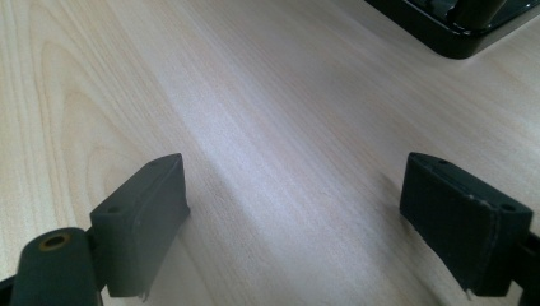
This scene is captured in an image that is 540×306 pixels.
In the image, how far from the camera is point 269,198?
105 millimetres

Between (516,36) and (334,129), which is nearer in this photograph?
(334,129)

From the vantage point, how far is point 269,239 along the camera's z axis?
9.7cm

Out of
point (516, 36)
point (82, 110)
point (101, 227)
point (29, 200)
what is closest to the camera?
point (101, 227)

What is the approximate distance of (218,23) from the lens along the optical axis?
0.505 feet

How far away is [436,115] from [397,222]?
0.06m

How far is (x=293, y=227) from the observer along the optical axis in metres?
0.10

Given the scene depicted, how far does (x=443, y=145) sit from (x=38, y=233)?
0.523 ft

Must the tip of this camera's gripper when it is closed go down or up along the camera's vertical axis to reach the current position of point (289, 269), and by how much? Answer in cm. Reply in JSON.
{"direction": "down", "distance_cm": 3.2}

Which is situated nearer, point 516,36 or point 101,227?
point 101,227

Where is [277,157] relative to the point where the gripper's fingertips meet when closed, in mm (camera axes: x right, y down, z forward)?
(-6, -5, 1)

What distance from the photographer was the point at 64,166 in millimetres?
112

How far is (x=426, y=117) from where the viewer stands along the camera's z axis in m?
0.12

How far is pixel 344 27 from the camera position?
15.1 cm

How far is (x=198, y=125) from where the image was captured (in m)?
0.12

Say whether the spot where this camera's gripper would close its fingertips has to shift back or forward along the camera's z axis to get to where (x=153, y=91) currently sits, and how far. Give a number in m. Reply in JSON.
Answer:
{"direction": "forward", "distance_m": 0.018}

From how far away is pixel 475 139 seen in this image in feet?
0.38

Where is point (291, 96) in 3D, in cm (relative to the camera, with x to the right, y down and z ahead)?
(1.0, -2.6, 12.8)

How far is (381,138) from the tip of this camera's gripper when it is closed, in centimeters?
4.1

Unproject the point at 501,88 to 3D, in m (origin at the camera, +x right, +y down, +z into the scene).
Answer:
(0.109, -0.030, 0.129)

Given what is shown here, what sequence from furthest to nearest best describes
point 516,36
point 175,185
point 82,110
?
point 516,36 → point 82,110 → point 175,185

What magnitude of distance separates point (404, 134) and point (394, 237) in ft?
0.15

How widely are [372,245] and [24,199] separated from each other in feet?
0.43

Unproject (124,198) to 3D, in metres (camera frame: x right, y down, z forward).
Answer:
(-0.034, 0.011, 0.064)

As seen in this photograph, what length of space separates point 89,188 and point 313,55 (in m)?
0.12

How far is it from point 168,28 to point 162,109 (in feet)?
0.18
